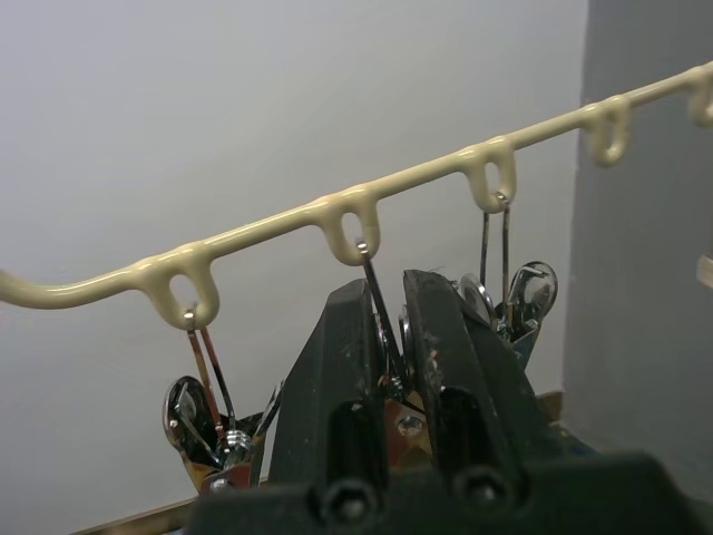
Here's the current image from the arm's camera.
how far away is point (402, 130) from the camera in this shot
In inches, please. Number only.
28.6
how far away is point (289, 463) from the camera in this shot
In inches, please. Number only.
2.6
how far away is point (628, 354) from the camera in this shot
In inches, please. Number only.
32.2
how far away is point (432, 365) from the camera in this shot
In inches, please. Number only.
2.8
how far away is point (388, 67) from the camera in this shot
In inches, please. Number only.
27.0
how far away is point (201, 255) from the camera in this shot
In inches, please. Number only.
4.5
